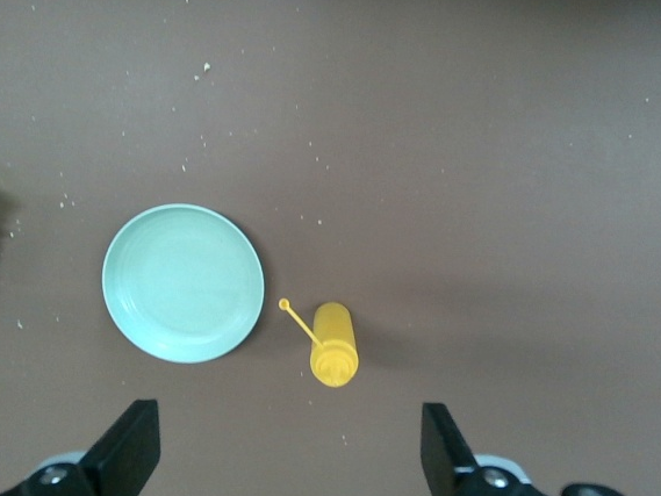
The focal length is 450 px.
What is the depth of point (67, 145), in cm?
54.8
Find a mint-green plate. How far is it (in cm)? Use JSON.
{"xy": [184, 285], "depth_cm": 57.2}
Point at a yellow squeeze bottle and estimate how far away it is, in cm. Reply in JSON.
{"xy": [333, 360], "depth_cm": 43.1}
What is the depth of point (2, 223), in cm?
56.4
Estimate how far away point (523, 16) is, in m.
0.525
